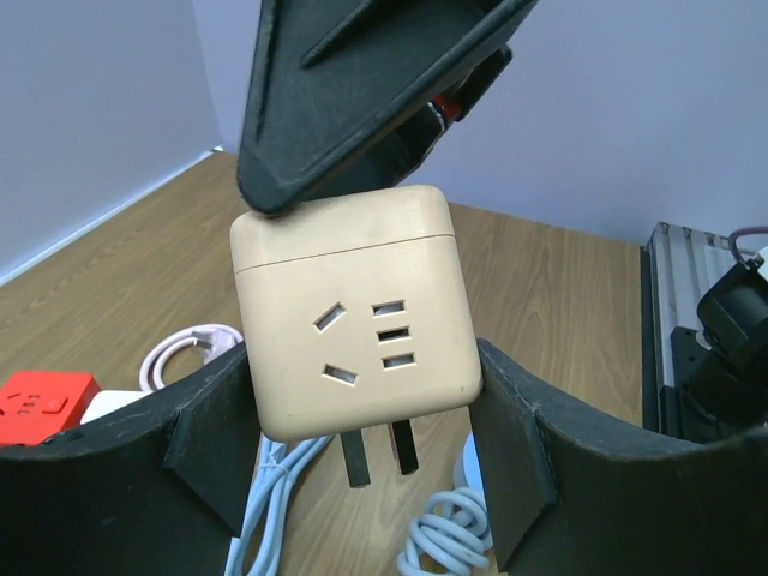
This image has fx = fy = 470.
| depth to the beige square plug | 0.112 meters |
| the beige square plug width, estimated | 0.055 meters |
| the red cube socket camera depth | 0.321 meters |
